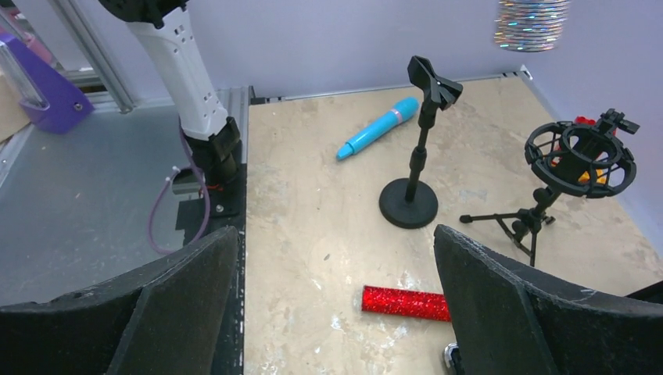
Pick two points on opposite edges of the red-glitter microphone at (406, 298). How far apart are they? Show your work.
Actual size ≈ 3.6 cm
Endpoints: (405, 315), (408, 290)
Size in the image = √((408 - 405)² + (315 - 290)²) = 25 px
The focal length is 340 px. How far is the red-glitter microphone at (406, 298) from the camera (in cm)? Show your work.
Distance = focal length · actual size / size in the image = 340 · 3.6 / 25 = 49.0 cm
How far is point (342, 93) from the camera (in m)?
0.868
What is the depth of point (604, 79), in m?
0.682
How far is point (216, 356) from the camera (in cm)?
49.1
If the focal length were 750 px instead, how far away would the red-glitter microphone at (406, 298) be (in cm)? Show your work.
Distance = focal length · actual size / size in the image = 750 · 3.6 / 25 = 108.0 cm
